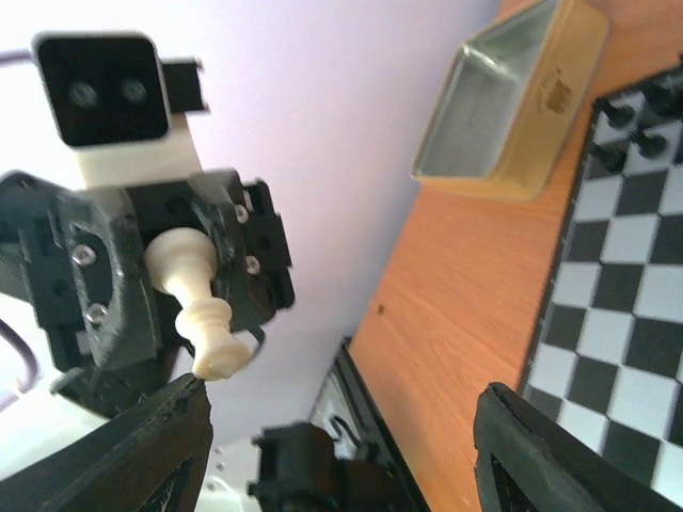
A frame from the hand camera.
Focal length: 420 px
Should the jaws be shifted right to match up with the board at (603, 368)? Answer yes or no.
yes
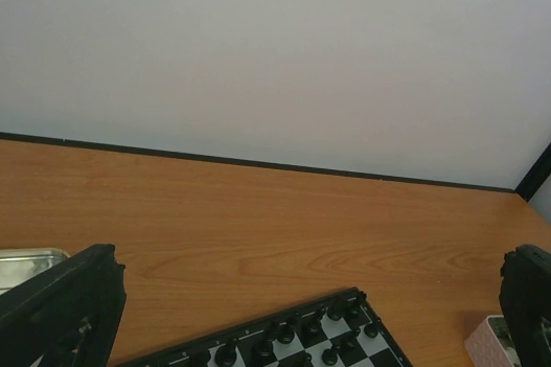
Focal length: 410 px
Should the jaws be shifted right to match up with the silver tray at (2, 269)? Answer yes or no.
no
